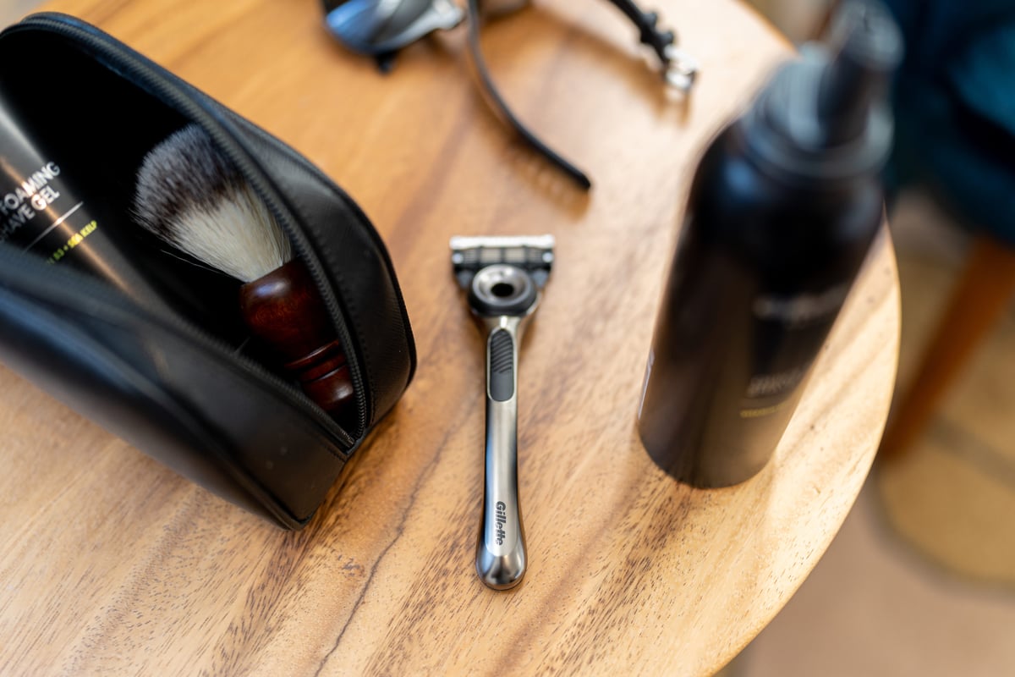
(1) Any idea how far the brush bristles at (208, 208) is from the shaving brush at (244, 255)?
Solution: Approximately 0.8 inches
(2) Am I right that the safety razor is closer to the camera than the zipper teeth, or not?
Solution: No
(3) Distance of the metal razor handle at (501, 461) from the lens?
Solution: Approximately 15.1 inches
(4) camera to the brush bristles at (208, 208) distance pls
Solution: Approximately 15.1 inches
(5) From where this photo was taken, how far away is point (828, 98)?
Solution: Approximately 11.0 inches
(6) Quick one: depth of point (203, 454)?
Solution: Approximately 13.0 inches
